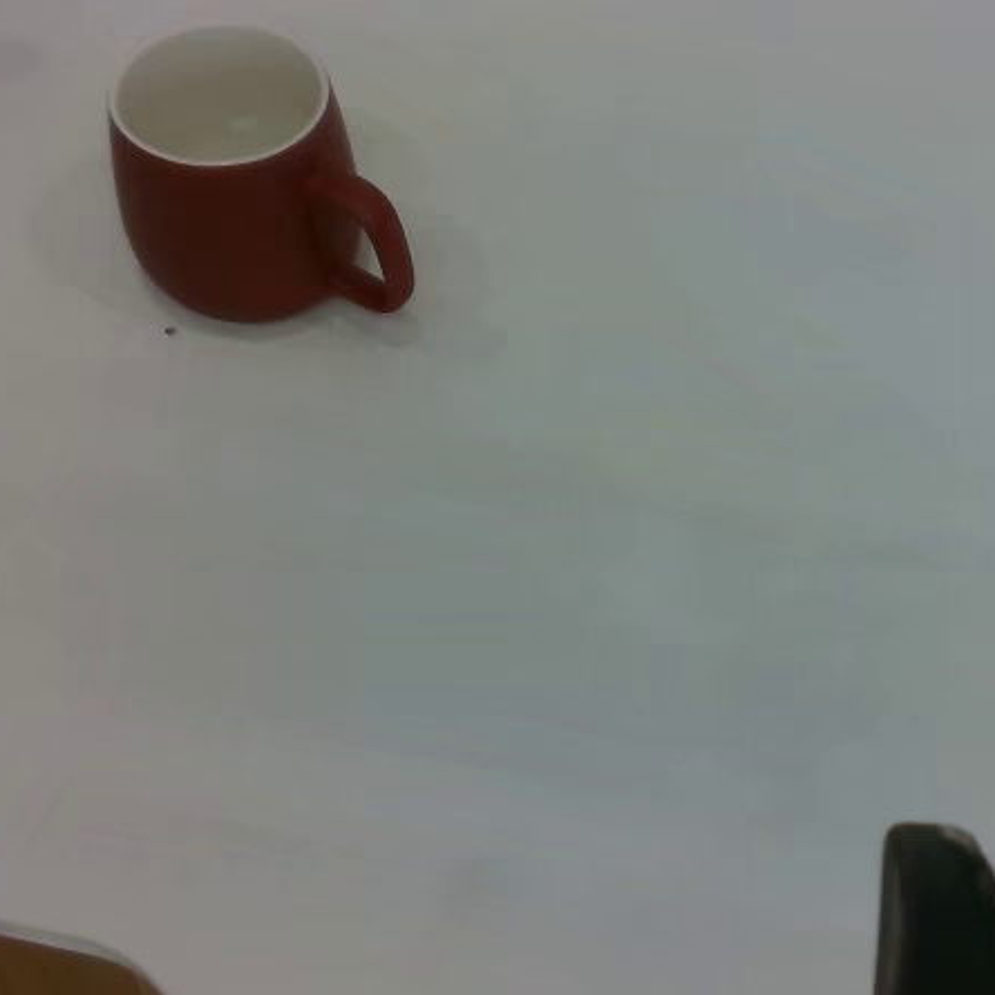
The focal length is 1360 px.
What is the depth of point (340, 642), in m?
0.512
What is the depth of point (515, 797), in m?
0.487
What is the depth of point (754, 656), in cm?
52.4
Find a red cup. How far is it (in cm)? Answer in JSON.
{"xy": [244, 202], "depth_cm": 52.1}
